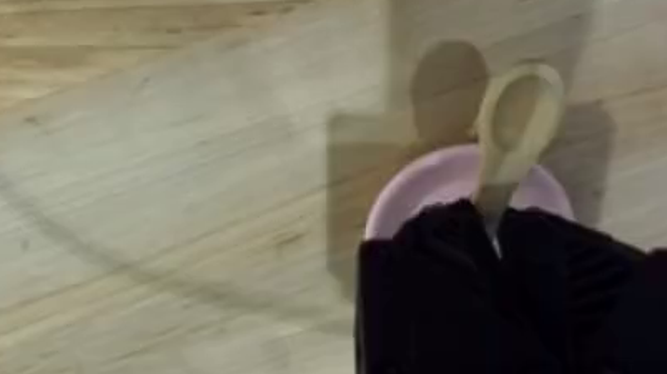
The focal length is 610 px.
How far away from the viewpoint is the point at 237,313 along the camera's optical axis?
0.249 metres

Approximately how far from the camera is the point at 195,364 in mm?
257

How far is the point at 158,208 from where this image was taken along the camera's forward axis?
0.763 ft

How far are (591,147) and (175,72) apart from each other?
15.6 cm

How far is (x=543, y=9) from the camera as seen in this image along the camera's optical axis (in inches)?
8.22

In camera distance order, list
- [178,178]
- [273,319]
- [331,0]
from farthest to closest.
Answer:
[273,319], [178,178], [331,0]

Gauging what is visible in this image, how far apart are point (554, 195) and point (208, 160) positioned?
0.422 feet

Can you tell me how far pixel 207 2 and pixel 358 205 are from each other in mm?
92

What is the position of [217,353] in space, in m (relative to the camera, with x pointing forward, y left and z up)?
(0.255, 0.048, -0.069)

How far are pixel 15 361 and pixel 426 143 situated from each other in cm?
19.1

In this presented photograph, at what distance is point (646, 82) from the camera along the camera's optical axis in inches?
8.58

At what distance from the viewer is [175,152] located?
22.5cm

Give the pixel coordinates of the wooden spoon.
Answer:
[514,137]

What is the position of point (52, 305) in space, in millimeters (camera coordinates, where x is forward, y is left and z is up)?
(246, 112, -47)

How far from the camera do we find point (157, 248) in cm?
23.8

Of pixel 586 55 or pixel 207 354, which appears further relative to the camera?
pixel 207 354

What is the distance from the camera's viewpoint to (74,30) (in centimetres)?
21.0

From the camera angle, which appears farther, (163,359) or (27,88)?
(163,359)
